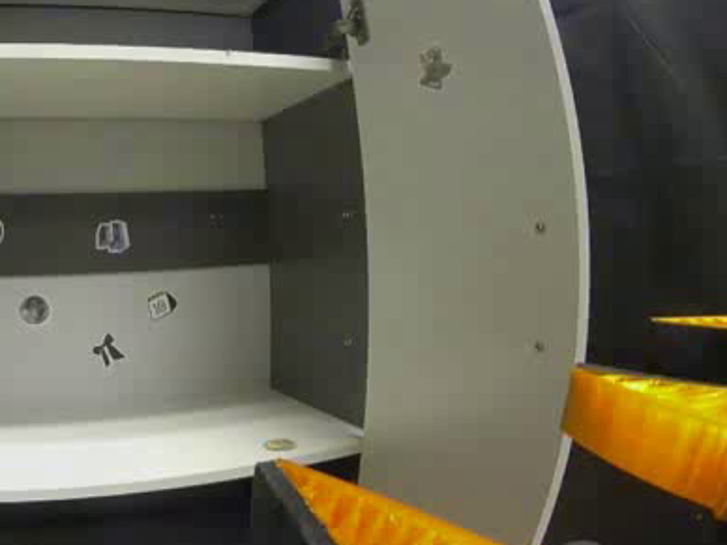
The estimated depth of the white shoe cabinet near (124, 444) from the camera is 59.3 cm.
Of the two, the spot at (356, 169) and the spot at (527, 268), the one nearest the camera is the spot at (527, 268).
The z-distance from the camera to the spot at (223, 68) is 58.3 cm.
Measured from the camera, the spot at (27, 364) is 68.2 cm away.
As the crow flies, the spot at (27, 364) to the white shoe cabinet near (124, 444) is 21.4 cm.
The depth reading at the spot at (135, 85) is 60.0 cm.
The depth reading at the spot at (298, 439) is 64.9 cm.
